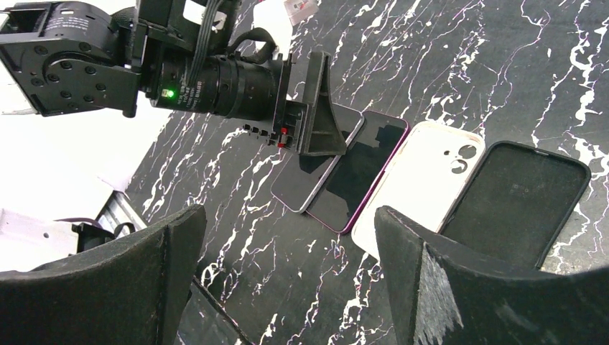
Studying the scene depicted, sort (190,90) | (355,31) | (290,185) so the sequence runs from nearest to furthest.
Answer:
(190,90)
(290,185)
(355,31)

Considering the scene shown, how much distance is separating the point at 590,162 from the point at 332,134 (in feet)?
0.734

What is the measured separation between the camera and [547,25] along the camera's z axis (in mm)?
307

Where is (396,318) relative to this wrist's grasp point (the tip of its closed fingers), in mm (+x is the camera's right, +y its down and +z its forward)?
(43, 37, -31)

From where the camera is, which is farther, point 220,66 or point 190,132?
point 190,132

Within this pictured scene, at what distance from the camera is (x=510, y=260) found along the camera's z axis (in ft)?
0.825

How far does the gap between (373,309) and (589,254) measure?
175 mm

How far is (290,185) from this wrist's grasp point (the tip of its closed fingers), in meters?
0.266

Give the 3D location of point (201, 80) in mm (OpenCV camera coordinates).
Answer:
(-85, -78, 255)

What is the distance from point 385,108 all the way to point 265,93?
158 mm

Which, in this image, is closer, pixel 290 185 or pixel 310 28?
pixel 290 185

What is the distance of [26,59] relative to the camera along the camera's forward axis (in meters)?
0.201

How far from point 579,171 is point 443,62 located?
0.179 m

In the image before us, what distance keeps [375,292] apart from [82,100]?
0.973 ft

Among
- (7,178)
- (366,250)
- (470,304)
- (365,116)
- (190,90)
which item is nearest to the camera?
(470,304)

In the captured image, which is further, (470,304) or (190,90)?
(190,90)

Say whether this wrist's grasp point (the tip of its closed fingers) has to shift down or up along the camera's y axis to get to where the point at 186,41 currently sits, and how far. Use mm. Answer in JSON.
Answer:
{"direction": "up", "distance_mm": 119}

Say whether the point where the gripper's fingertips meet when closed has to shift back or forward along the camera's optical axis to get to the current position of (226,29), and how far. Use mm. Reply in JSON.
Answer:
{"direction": "forward", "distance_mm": 91}

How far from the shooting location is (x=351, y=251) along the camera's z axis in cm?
33.2

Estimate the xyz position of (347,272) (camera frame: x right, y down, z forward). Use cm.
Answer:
(4.4, 10.1, 32.6)

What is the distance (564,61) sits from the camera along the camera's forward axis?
11.26 inches

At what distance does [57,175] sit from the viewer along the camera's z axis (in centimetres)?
61.3

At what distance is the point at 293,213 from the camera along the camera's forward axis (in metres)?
0.396

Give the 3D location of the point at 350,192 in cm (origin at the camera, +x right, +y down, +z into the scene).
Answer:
(5.2, 1.9, 35.5)

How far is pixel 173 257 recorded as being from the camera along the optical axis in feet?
0.368

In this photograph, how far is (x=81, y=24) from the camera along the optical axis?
216 mm

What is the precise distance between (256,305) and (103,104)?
0.270 metres
